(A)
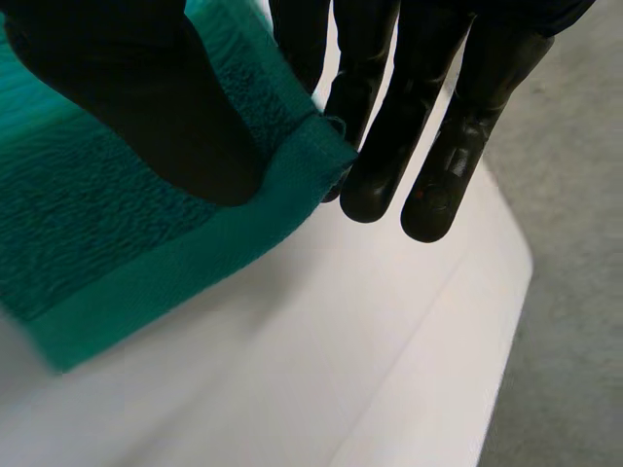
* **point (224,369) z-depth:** 0.20 m
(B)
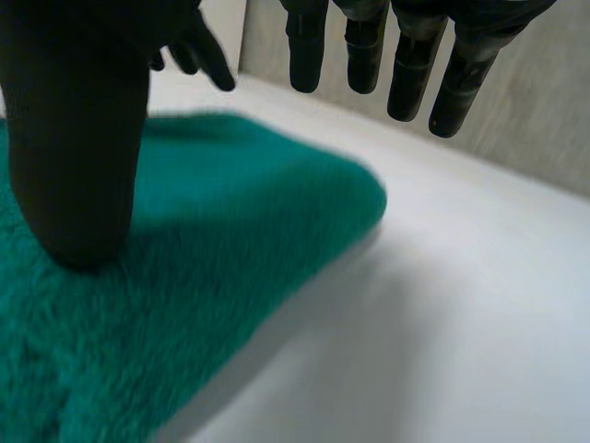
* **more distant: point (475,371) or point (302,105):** point (302,105)
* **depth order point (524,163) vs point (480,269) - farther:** point (524,163)
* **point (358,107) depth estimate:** 0.69 m
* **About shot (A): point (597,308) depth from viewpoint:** 0.60 m
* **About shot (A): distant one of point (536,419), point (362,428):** point (536,419)
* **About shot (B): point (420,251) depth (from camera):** 0.29 m
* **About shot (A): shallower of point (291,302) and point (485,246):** point (291,302)
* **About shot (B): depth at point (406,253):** 0.29 m
